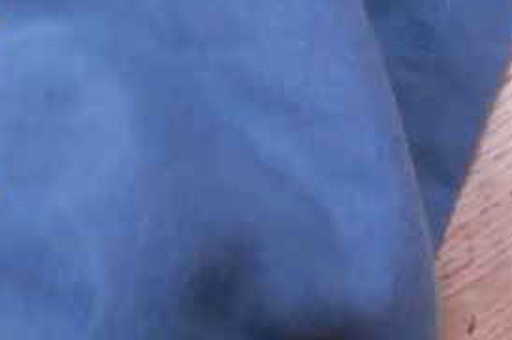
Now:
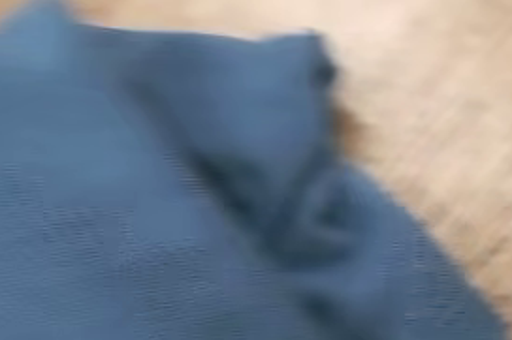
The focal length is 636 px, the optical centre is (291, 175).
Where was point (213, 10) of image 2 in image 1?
out of view
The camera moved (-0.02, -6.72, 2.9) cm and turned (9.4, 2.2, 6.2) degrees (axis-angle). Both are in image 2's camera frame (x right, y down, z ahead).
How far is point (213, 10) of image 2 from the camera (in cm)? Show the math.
Match in image 1: out of view, so can't triangulate
Depth by eye ≈ 19.1 cm
